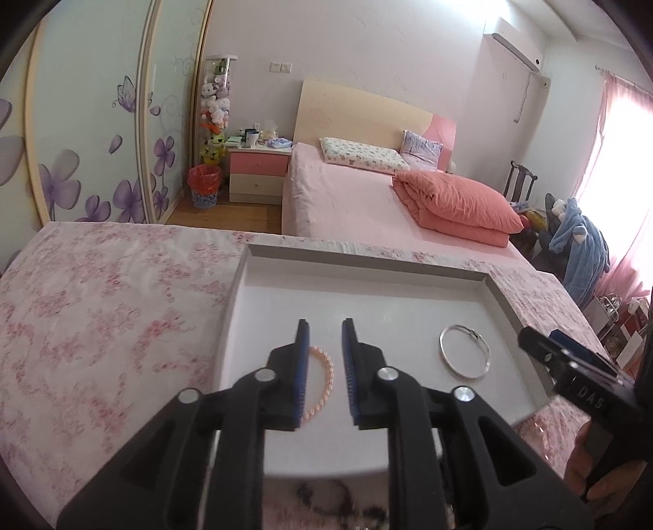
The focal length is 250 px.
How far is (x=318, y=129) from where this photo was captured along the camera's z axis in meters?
1.842

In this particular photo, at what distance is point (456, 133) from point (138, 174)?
271.3 centimetres

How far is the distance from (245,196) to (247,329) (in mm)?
1828

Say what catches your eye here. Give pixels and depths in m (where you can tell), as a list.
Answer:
- white tray (492, 289): 0.295 m
- floral cloth (102, 309)
- silver bangle (464, 357)
- pink bead bracelet (324, 383)

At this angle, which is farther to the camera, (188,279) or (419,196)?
(419,196)

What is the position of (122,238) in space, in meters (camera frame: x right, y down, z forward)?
(-0.280, -0.037, 0.260)

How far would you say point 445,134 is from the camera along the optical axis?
6.424 ft

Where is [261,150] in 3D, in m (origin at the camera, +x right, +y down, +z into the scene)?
(-0.463, -0.835, 1.632)

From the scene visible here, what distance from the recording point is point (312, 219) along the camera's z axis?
40.18 inches

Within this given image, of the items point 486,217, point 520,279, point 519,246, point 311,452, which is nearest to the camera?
point 311,452

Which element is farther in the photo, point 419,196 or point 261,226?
point 261,226

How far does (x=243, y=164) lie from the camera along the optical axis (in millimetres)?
1682

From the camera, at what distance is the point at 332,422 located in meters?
0.160

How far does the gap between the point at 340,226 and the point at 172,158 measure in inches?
54.80

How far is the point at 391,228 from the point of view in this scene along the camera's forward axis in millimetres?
1098

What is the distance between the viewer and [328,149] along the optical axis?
1.625 meters

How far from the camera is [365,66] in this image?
1.584m

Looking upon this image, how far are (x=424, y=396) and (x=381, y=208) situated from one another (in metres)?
1.252
